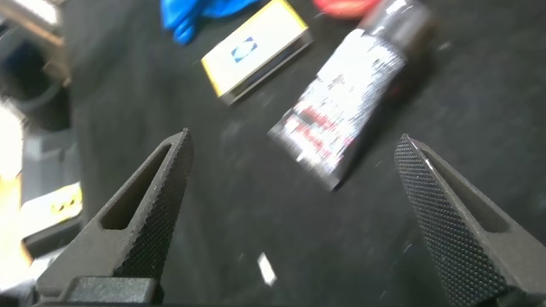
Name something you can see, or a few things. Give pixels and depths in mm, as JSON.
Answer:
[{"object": "tube", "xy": [357, 93], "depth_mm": 191}]

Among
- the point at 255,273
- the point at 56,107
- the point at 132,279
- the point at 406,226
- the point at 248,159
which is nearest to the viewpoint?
the point at 132,279

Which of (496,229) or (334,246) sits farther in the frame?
(334,246)

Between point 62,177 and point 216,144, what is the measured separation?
0.316 meters

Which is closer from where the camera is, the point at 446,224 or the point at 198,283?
the point at 446,224

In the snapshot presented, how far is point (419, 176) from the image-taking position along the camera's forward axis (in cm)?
10.6

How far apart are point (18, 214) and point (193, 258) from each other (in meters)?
0.348

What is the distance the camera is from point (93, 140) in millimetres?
373

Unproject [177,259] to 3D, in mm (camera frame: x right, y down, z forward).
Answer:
(-85, 95, 249)

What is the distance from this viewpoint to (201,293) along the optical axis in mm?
227

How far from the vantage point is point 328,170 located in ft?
0.682

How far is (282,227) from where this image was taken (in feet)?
0.705

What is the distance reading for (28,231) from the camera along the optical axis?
385 millimetres

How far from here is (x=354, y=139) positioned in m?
0.196

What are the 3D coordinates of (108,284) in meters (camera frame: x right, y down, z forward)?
(-0.037, 0.030, 0.063)

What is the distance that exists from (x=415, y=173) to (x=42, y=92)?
1.743 feet

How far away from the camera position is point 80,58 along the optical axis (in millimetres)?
470
